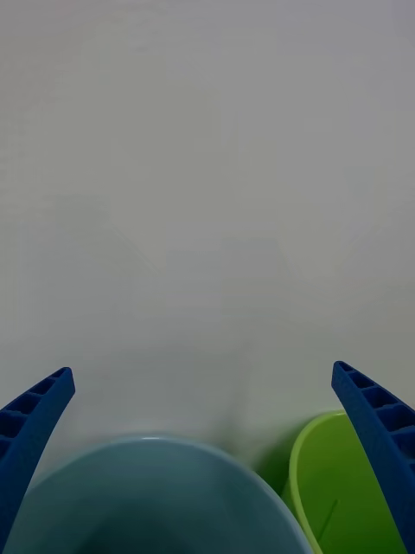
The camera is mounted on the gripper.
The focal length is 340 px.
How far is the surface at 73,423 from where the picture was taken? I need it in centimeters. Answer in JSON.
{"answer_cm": 20.2}
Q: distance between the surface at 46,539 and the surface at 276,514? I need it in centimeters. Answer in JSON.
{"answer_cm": 12.8}
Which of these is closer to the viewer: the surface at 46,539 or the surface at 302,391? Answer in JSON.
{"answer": "surface at 46,539"}
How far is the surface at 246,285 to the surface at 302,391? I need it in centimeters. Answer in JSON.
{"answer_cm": 10.2}
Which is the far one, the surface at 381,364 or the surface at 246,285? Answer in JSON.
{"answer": "surface at 381,364"}
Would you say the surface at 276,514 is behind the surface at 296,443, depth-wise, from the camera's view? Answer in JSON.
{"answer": false}
